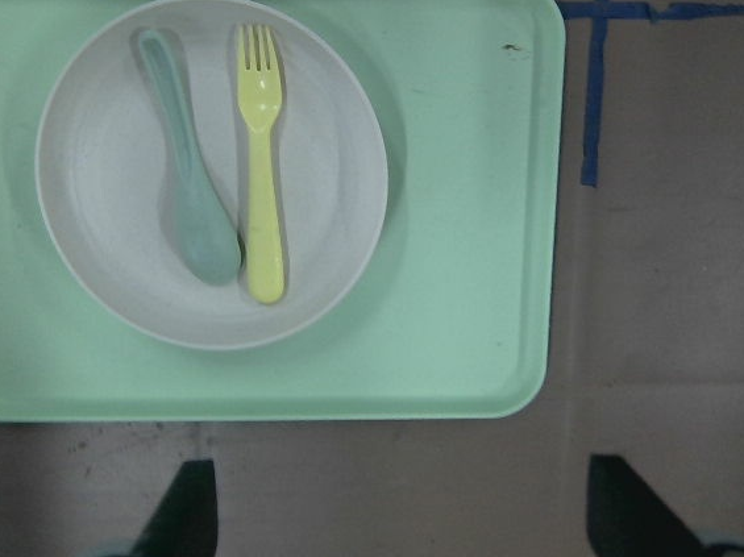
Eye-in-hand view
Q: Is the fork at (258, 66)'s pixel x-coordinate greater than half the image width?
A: no
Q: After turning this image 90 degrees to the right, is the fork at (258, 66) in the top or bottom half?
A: top
